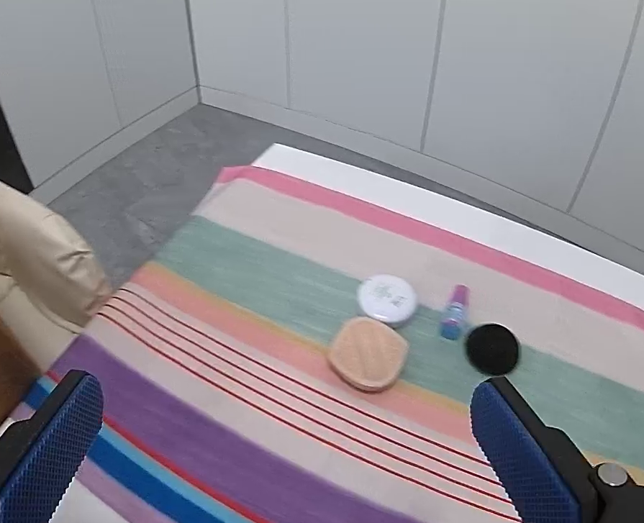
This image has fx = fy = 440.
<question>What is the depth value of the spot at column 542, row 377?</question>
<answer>about 37.0cm</answer>
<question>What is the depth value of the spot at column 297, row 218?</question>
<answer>about 50.2cm</answer>
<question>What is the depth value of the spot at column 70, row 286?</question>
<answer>about 39.7cm</answer>
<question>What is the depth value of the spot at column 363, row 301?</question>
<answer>about 40.8cm</answer>
